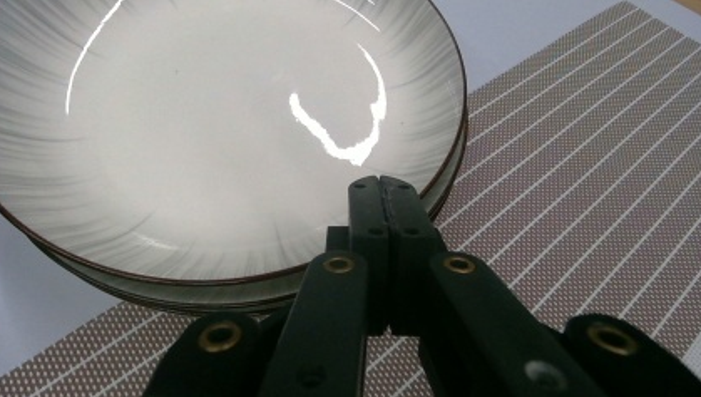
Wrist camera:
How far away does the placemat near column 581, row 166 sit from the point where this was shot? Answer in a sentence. The photo places the placemat near column 581, row 166 at a depth of 189 mm.
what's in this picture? A dark gripper with its fingers together is over the edge of some stacked pale grey plates with dark rims, which sit on a striped placemat on a white surface.
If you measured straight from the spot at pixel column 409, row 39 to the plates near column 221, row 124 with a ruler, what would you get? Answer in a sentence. The actual distance between the spot at pixel column 409, row 39 and the plates near column 221, row 124 is close to 99 mm.
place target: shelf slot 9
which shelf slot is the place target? slot 9
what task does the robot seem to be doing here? It seems to be handling or stacking plates on a placemat.
